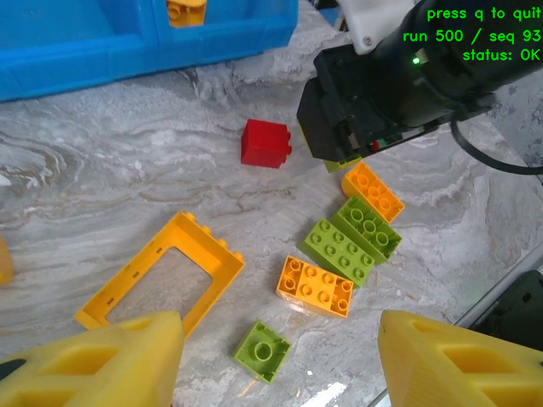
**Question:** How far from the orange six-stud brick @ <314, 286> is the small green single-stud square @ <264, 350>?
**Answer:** 65 millimeters or so.

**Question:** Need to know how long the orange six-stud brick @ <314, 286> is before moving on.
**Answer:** Maybe 61 millimeters.

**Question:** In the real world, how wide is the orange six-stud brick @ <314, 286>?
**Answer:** Somewhere near 35 millimeters.

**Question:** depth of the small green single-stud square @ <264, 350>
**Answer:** Depth: 242 millimeters.

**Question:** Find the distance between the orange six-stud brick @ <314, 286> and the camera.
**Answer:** Maybe 274 millimeters.

